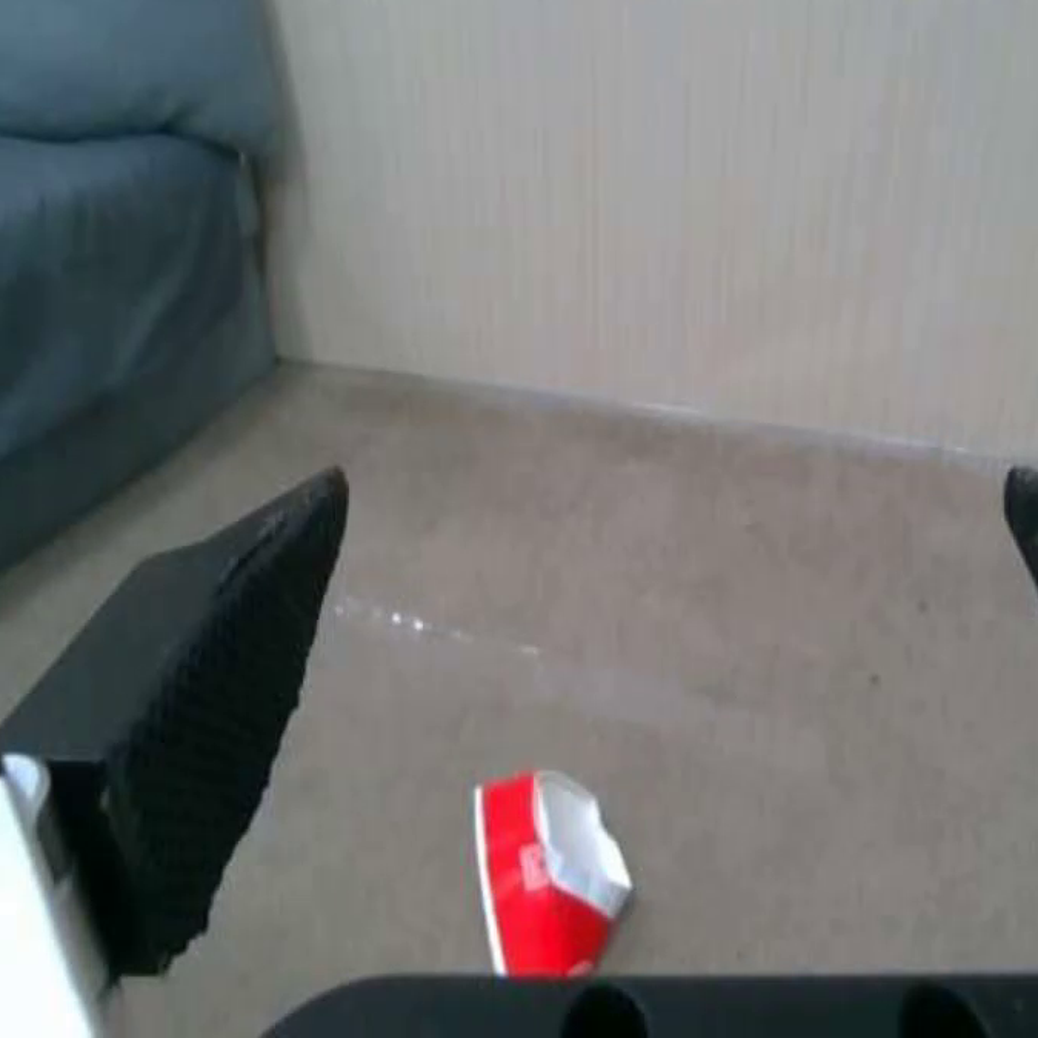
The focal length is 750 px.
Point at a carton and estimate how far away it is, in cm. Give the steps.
Position in the image: (548, 869)
Edge pixels: (480, 882), (626, 865)
Size in pixels = √((626 - 480)² + (882 - 865)²) = 147 px
True size ≈ 10.8 cm
Distance = focal length · true size / size in pixels = 750 · 10.8 / 147 = 55.1 cm
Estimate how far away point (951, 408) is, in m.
0.994
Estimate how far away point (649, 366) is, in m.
1.098
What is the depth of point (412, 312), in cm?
118.0
